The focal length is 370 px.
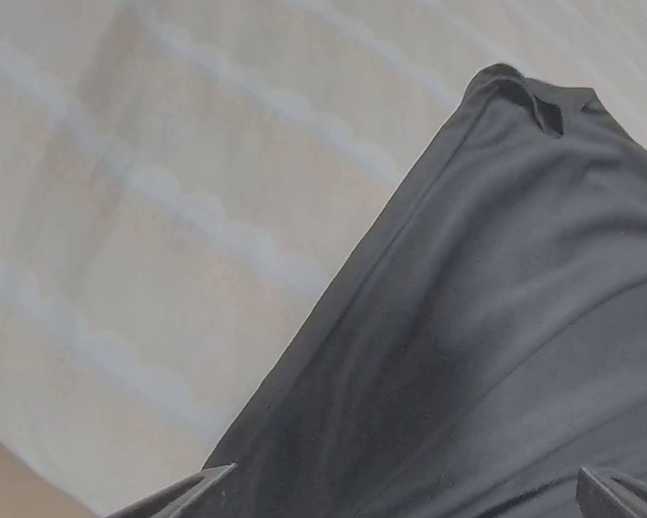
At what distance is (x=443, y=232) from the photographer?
18.9cm

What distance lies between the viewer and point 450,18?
0.242 meters

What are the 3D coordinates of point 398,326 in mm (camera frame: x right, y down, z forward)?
(35, 32, 170)

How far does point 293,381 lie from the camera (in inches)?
6.14

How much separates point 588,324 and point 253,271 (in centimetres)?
20.2

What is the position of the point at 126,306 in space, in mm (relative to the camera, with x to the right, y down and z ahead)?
(-90, 20, 162)

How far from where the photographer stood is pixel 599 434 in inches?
6.77

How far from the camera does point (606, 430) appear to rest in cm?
17.3

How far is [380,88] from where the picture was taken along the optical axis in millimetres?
212

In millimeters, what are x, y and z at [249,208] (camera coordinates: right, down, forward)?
(-36, -24, 181)

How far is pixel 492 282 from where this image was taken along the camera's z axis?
0.186 metres

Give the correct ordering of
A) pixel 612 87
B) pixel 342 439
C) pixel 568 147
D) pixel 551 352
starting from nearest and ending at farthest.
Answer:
pixel 342 439 < pixel 551 352 < pixel 568 147 < pixel 612 87

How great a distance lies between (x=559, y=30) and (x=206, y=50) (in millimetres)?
303

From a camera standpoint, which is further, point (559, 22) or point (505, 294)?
point (559, 22)

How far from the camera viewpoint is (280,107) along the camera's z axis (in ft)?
0.651

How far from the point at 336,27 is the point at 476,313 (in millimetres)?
197

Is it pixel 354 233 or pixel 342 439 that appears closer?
pixel 342 439

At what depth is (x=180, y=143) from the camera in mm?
185

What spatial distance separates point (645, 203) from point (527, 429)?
21.5 centimetres

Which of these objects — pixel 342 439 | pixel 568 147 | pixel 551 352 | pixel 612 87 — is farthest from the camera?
pixel 612 87

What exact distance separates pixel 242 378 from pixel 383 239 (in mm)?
95

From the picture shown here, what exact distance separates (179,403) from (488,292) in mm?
163

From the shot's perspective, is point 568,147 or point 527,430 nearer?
point 527,430
